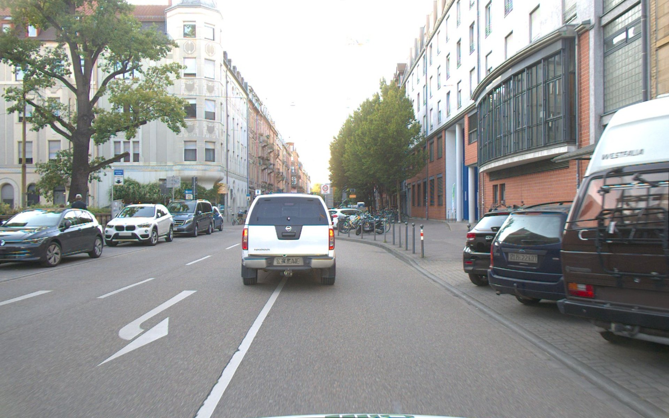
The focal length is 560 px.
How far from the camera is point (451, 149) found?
1762 inches

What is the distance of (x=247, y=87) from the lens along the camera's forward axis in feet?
246

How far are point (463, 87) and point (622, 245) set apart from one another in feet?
113

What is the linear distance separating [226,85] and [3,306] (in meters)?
52.7

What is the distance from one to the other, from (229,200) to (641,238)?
192 ft

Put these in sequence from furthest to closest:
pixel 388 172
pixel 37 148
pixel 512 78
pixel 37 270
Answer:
pixel 37 148 > pixel 388 172 > pixel 512 78 > pixel 37 270

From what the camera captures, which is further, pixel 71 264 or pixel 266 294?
pixel 71 264

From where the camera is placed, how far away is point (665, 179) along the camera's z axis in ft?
17.6

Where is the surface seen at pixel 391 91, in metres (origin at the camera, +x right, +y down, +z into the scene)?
(4.87, -10.29, 53.08)

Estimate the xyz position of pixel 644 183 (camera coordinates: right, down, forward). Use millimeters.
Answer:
(2812, -194, 5195)

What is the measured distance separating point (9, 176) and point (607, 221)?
56.2 m

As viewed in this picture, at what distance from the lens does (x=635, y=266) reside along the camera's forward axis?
523 centimetres

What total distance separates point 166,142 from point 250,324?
1845 inches

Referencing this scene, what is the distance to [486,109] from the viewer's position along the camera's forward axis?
30228 millimetres

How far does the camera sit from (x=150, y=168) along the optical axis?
5136cm

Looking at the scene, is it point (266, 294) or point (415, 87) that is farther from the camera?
point (415, 87)

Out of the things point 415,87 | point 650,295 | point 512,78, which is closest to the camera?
point 650,295

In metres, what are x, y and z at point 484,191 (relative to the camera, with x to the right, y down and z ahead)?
(8.51, -0.78, 33.18)

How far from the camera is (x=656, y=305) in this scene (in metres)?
5.12

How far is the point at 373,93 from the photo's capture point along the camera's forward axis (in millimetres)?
55385

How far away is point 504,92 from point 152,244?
664 inches

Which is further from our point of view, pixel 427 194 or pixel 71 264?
pixel 427 194

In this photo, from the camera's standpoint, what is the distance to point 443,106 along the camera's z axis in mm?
45032
